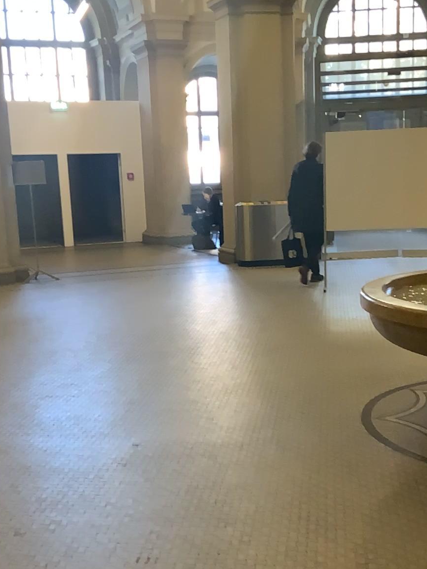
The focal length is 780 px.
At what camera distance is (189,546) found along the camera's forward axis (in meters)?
3.17

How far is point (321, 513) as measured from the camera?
341 centimetres

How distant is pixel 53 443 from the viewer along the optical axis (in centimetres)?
443

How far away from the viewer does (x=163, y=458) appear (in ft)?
13.6

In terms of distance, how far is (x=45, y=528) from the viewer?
3389mm

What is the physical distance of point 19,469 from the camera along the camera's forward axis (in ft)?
13.4

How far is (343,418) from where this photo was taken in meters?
4.65

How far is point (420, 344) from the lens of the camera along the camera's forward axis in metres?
4.00

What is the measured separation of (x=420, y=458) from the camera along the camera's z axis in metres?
3.96
